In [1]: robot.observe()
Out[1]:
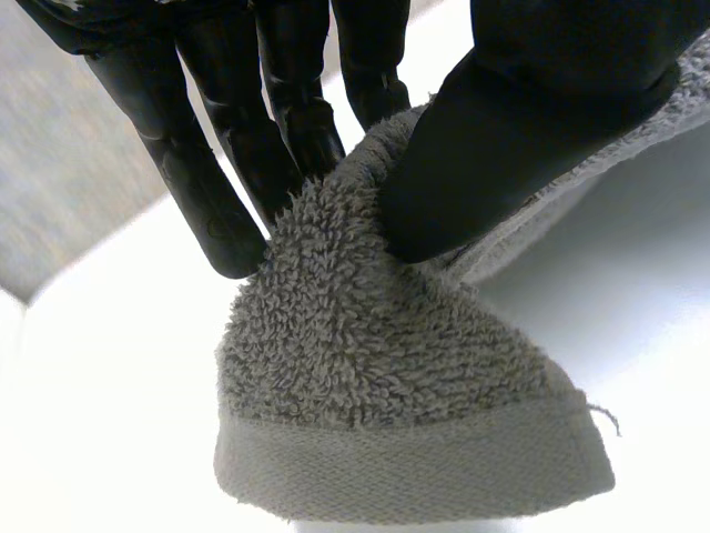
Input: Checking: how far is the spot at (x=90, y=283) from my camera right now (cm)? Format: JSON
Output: {"result_cm": 61.2}
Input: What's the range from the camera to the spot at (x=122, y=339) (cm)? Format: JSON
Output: {"result_cm": 47.5}
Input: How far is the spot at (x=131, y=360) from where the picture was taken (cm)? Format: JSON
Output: {"result_cm": 43.9}
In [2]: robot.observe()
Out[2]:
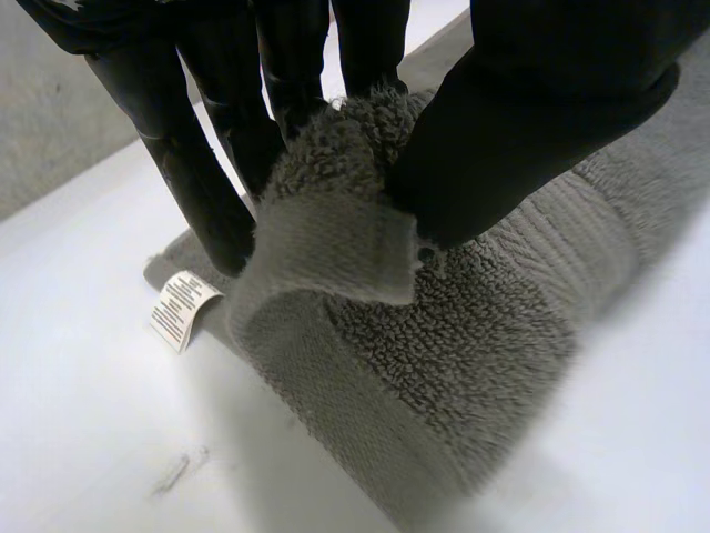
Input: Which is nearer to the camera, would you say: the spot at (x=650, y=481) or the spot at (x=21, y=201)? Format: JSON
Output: {"result": "spot at (x=650, y=481)"}
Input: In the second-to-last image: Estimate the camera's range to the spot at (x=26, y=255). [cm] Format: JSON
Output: {"result_cm": 65.1}
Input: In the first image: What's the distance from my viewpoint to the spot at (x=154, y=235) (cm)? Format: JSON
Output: {"result_cm": 62.7}
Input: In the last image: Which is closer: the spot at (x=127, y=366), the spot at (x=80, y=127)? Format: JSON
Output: {"result": "spot at (x=127, y=366)"}
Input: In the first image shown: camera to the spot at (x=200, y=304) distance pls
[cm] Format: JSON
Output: {"result_cm": 45.5}
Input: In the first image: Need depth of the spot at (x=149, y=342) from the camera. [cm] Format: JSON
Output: {"result_cm": 44.7}
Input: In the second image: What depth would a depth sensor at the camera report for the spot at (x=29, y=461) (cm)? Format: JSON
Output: {"result_cm": 21.8}
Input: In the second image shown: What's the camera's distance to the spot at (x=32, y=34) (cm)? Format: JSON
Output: {"result_cm": 52.8}
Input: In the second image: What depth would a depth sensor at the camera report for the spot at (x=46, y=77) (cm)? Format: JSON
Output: {"result_cm": 54.9}
